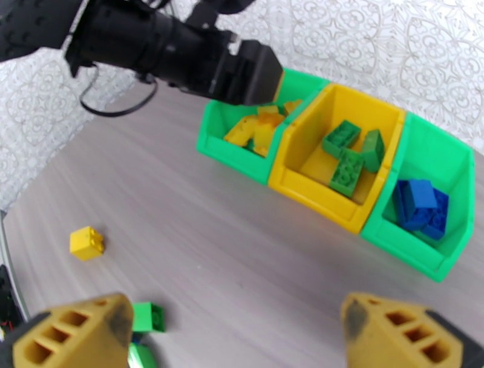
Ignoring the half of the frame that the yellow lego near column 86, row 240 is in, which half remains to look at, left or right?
Right.

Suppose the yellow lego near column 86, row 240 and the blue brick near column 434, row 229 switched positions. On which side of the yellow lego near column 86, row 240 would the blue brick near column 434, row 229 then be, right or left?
Left.

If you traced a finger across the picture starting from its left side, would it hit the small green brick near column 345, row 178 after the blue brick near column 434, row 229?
No.

